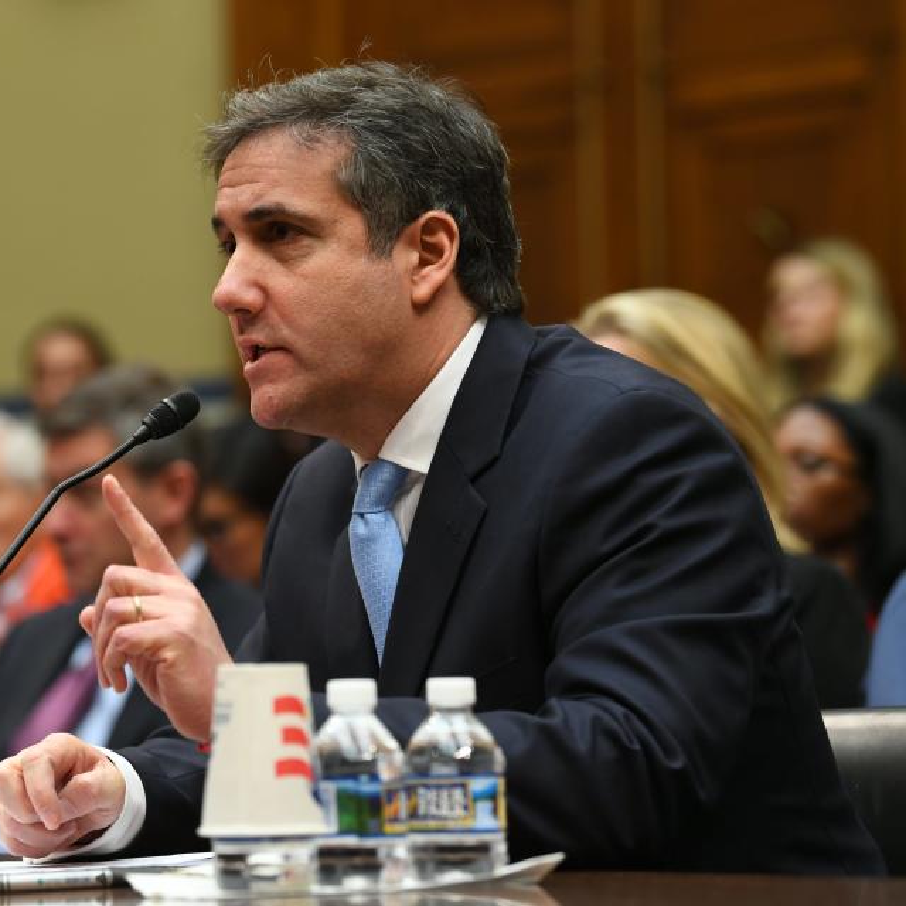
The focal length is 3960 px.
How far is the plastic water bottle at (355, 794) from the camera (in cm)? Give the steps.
Endpoints: (352, 677), (363, 884)
Physical size ≈ 16.1 cm
Apparent size = sqrt((363 - 352)^2 + (884 - 677)^2) = 207 px
Depth = focal length * physical size / apparent size = 3960 * 16.1 / 207 = 308.0 cm
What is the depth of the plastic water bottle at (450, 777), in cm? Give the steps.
Endpoints: (453, 676), (457, 873)
Physical size ≈ 15.4 cm
Apparent size = sqrt((457 - 453)^2 + (873 - 676)^2) = 197 px
Depth = focal length * physical size / apparent size = 3960 * 15.4 / 197 = 309.6 cm
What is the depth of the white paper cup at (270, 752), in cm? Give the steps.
Endpoints: (263, 663), (263, 838)
Physical size ≈ 13.1 cm
Apparent size = 838 - 663 = 175 px
Depth = focal length * physical size / apparent size = 3960 * 13.1 / 175 = 296.4 cm
